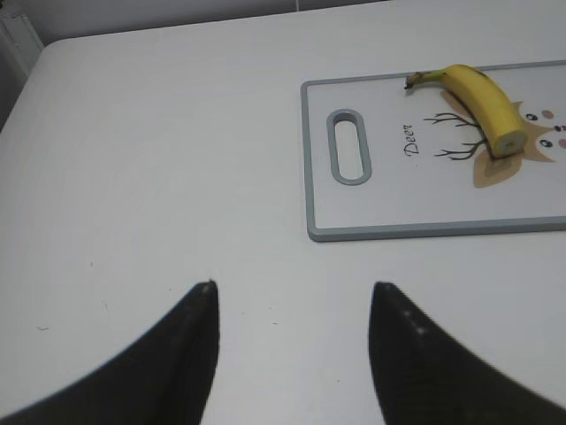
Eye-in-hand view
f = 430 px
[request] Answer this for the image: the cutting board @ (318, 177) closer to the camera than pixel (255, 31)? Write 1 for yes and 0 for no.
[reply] 1
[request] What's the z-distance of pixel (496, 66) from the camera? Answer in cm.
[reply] Around 51.6 cm.
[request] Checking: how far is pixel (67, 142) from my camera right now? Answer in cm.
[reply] Roughly 51.4 cm.
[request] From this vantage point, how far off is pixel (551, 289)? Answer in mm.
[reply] Looks like 346 mm.
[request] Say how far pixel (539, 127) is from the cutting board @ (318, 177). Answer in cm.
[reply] Looks like 23.2 cm.
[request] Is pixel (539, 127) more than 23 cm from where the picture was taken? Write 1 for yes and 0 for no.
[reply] 1
